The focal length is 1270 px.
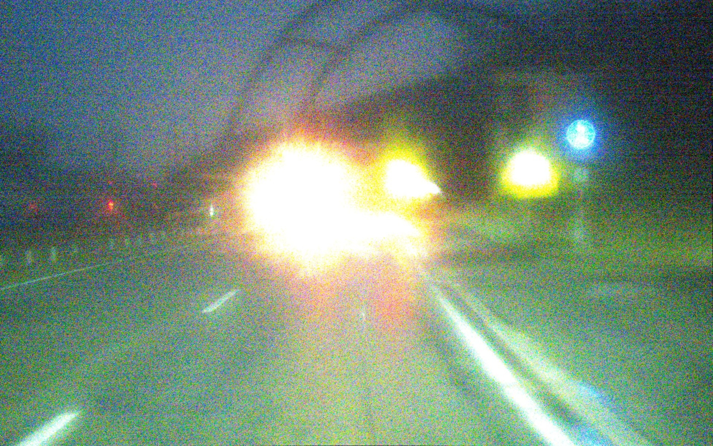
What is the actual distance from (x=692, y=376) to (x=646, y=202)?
17644mm

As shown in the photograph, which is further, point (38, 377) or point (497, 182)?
point (497, 182)

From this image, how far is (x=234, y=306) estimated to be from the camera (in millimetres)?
19094

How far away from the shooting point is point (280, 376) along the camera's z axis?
1156 cm

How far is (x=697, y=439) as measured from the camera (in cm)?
792

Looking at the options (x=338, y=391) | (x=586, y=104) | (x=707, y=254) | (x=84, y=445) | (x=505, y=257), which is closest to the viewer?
(x=84, y=445)

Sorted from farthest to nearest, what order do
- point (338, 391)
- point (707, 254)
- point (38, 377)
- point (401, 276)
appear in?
point (401, 276), point (707, 254), point (38, 377), point (338, 391)

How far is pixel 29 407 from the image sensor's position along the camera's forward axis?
10.1 m

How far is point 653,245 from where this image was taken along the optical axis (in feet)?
90.6

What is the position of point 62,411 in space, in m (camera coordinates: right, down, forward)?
(-2.22, 1.47, 9.72)

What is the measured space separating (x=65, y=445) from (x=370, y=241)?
700 inches

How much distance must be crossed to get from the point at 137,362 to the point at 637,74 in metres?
17.6

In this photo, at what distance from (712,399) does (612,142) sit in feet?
62.0

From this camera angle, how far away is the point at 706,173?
29186mm

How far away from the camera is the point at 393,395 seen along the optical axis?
34.3ft

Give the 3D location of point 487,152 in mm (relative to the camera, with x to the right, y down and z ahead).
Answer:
(3782, -1846, 36185)

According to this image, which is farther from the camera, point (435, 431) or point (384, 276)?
point (384, 276)

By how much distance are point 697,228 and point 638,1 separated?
5.03 metres

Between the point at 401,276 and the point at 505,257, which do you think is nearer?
the point at 401,276

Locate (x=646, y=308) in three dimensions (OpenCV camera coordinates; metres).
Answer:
(6.35, 1.94, 27.63)

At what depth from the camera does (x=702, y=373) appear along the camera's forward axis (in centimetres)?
1109

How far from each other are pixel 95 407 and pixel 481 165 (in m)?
27.0

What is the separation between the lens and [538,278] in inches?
1418
